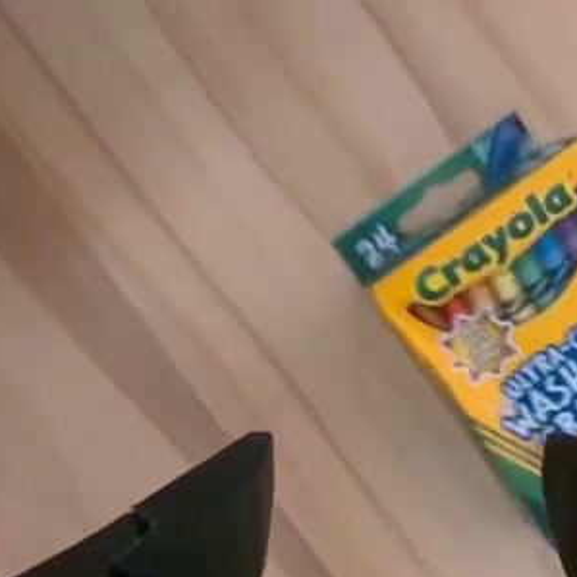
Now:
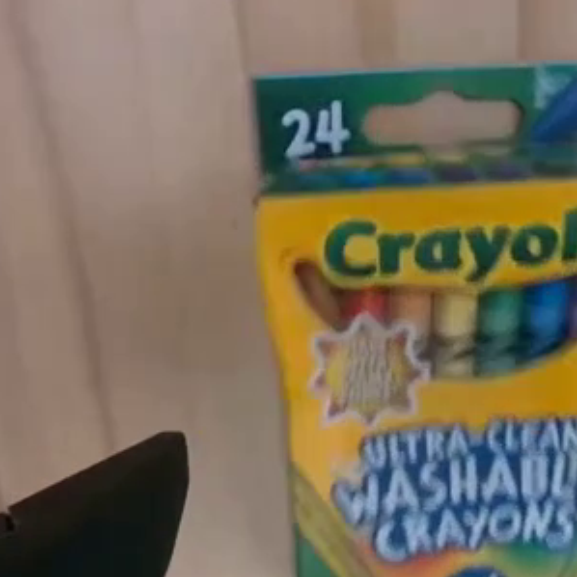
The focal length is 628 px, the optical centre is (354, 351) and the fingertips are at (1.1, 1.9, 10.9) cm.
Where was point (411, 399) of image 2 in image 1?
[512, 346]
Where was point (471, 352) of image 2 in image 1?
[527, 300]
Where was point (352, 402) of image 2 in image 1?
[481, 366]
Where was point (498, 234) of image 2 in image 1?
[498, 231]
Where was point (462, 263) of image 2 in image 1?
[490, 257]
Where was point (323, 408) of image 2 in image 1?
[467, 378]
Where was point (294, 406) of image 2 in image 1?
[451, 385]
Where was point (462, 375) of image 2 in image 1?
[530, 315]
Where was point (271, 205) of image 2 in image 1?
[378, 285]
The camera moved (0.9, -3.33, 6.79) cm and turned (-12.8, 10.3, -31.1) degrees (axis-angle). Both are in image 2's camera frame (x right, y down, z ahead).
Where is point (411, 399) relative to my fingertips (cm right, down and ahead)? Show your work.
Match in image 1: (512, 346)
Lens distortion: small
Without the rotation = (512, 346) rotated by (12.8, -10.3, 31.1) degrees = (420, 264)
Shift in y = 264 - 399 = -135 px
Pixels from centre = 264 - 351 = -87 px
Depth = (focal length · move down - pixels from centre · move ahead) / shift = (628 · (-3.33) - (-87) · 6.79) / (-135) = (-2091.24 - (-590.73)) / (-135) = -1500.51 / (-135) = 11.1 cm
Right of the camera = (x - centre x) · depth / focal length = (411 - 354) · 11.1 / 628 = 1.0 cm
Down from the camera = (y - centre y) · depth / focal length = (399 - 351) · 11.1 / 628 = 0.8 cm
Offset = (right, down, depth) - fingertips = (1.0, 0.8, 11.1) - (1.1, 1.9, 10.9) = (-0.1, -1.1, 0.2) cm
Between the fingers? maybe
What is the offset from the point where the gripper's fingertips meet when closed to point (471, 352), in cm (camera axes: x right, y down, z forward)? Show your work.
Match in image 1: (527, 300)
Lens distortion: small
Without the rotation = (527, 300) rotated by (12.8, -10.3, 31.1) degrees = (457, 233)
Shift in y = 233 - 352 = -119 px
Pixels from centre = 233 - 351 = -118 px
Depth = (focal length · move down - pixels from centre · move ahead) / shift = (628 · (-3.33) - (-118) · 6.79) / (-119) = (-2091.24 - (-801.22)) / (-119) = -1290.02 / (-119) = 10.8 cm
Right of the camera = (x - centre x) · depth / focal length = (471 - 354) · 10.8 / 628 = 2.0 cm
Down from the camera = (y - centre y) · depth / focal length = (352 - 351) · 10.8 / 628 = 0.0 cm
Offset = (right, down, depth) - fingertips = (2.0, 0.0, 10.8) - (1.1, 1.9, 10.9) = (0.9, -1.9, -0.1) cm
Between the fingers? maybe
